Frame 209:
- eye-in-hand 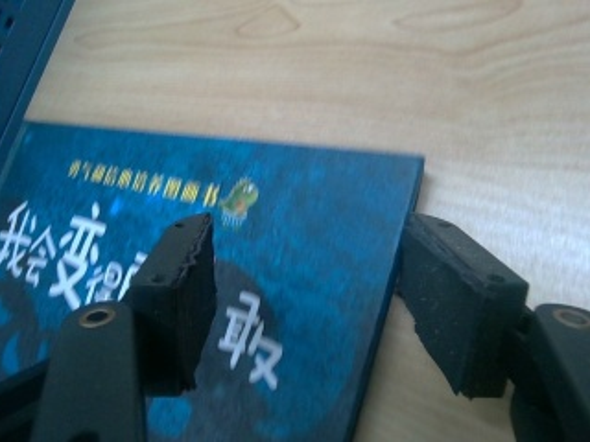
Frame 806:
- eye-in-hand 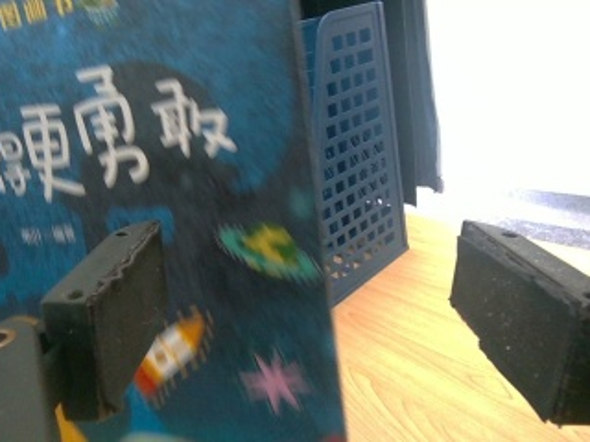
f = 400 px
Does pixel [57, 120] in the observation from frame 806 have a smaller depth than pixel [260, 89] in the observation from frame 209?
yes
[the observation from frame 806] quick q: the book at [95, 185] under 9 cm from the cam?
no
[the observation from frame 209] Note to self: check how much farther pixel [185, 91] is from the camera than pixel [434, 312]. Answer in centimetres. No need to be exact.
9
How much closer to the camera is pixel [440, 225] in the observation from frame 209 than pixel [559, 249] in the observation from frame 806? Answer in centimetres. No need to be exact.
35
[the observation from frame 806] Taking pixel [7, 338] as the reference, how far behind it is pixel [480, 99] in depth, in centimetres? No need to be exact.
164
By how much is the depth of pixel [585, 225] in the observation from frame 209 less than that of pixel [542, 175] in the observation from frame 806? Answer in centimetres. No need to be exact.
161
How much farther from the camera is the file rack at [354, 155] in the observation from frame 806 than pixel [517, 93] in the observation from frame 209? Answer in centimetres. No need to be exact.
29
